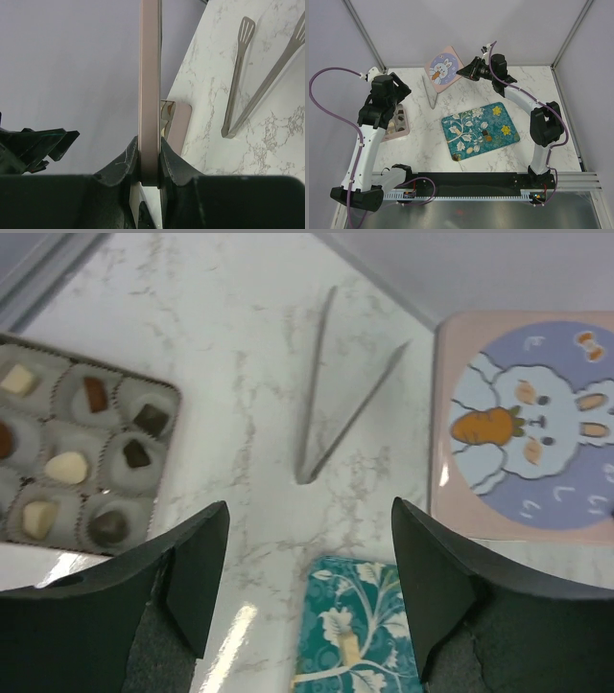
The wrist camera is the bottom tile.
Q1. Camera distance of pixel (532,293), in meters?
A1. 0.513 meters.

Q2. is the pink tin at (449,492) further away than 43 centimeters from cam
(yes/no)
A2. No.

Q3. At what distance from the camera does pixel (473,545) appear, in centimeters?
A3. 9.9 centimeters.

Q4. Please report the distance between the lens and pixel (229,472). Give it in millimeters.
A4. 446 millimeters.

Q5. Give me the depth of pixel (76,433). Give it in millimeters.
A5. 363 millimeters.

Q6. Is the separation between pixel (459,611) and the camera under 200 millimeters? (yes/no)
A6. Yes.

